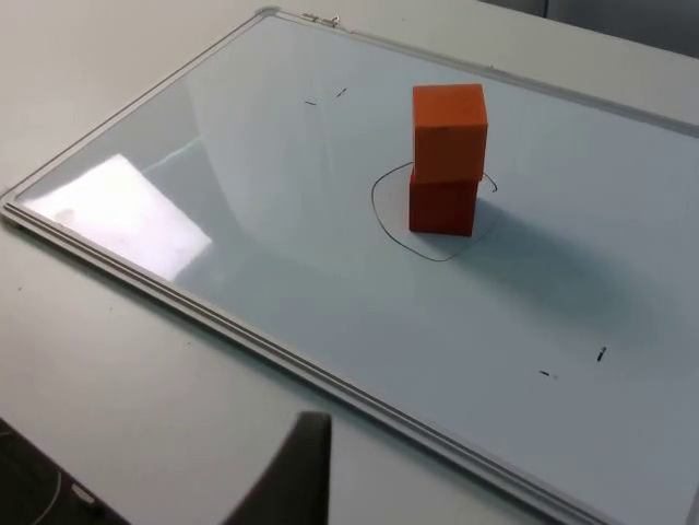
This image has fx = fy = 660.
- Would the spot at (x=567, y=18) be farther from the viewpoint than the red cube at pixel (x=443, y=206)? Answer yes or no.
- Yes.
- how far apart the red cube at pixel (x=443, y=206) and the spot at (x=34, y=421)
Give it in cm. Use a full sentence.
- A string stretched from the red cube at pixel (x=443, y=206) to the spot at (x=34, y=421) would measure 32.1 cm.
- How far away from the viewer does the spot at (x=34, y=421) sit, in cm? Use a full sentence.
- The distance from the camera to the spot at (x=34, y=421) is 44.2 cm.
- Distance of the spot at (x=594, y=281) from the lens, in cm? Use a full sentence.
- From the viewpoint of this photo, the spot at (x=594, y=281) is 48.7 cm away.
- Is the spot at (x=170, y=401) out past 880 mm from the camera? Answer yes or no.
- No.
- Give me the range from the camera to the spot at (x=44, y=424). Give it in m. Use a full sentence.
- In this image, the depth of the spot at (x=44, y=424) is roughly 0.439 m.
